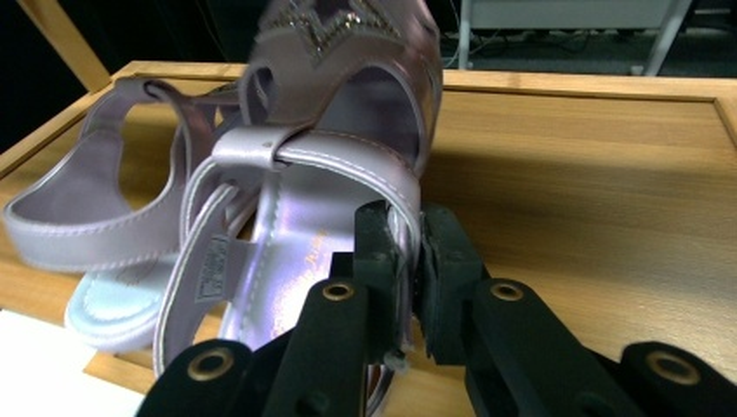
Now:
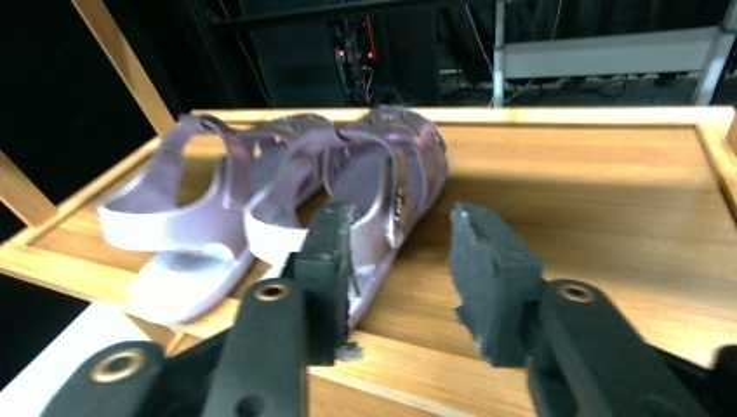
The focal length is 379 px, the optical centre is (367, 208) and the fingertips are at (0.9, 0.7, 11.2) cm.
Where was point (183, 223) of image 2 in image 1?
[133, 232]
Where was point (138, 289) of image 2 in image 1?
[76, 308]
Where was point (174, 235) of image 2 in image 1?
[122, 248]
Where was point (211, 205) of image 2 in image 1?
[169, 205]
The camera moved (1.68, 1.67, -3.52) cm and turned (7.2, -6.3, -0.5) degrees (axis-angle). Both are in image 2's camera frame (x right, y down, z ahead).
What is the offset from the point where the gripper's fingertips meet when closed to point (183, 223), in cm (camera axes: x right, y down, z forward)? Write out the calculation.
Same point in image 1: (133, 232)
Lens distortion: small
Without the rotation = (133, 232) rotated by (-7.2, 6.3, 0.5) degrees = (184, 276)
Shift in y = 276 - 223 = 53 px
Pixels from centre = 276 - 208 = 68 px
Depth = (focal length * move down - pixels from centre * move ahead) / shift = (379 * 1.67 - 68 * (-3.52)) / 53 = (632.93 - (-239.36)) / 53 = 872.29 / 53 = 16.5 cm
Right of the camera = (x - centre x) * depth / focal length = (183 - 367) * 16.5 / 379 = -8.0 cm
Down from the camera = (y - centre y) * depth / focal length = (223 - 208) * 16.5 / 379 = 0.7 cm
Offset = (right, down, depth) - fingertips = (-8.0, 0.7, 16.5) - (0.9, 0.7, 11.2) = (-8.9, 0.0, 5.3) cm
Would the fingertips close on that exact spot? no
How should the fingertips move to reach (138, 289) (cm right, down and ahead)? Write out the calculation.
Same point in image 1: (76, 308)
Lens distortion: small
Without the rotation = (76, 308) rotated by (-7.2, 6.3, 0.5) degrees = (127, 349)
Shift in y = 349 - 289 = 60 px
Pixels from centre = 349 - 208 = 141 px
Depth = (focal length * move down - pixels from centre * move ahead) / shift = (379 * 1.67 - 141 * (-3.52)) / 60 = (632.93 - (-496.32)) / 60 = 1129.25 / 60 = 18.8 cm
Right of the camera ≈ -11.5 cm
Down from the camera ≈ 4.1 cm
Offset = (right, down, depth) - fingertips = (-11.5, 4.1, 18.8) - (0.9, 0.7, 11.2) = (-12.4, 3.4, 7.6) cm
Would the fingertips close on that exact spot? no
